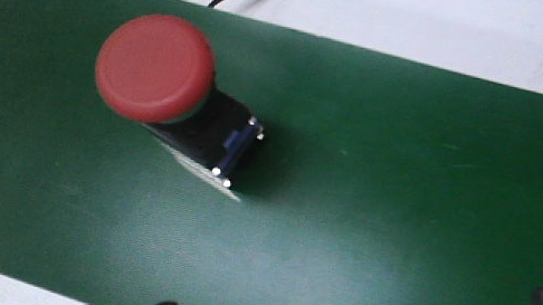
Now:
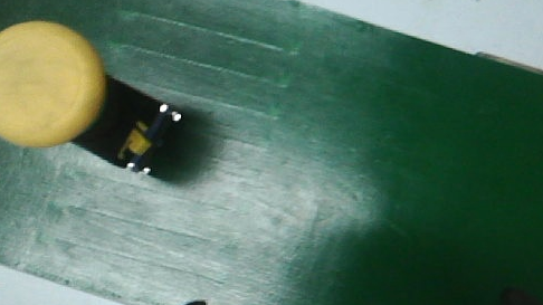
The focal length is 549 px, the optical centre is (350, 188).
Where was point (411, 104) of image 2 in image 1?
out of view
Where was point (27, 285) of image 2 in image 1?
out of view
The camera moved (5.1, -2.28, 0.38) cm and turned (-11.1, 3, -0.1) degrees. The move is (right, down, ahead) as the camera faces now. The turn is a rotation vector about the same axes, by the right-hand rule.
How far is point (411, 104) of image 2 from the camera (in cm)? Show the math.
In image 1: out of view, so can't triangulate
Depth ≈ 23.5 cm
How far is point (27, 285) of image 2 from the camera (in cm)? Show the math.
In image 1: out of view, so can't triangulate
Depth ≈ 29.5 cm
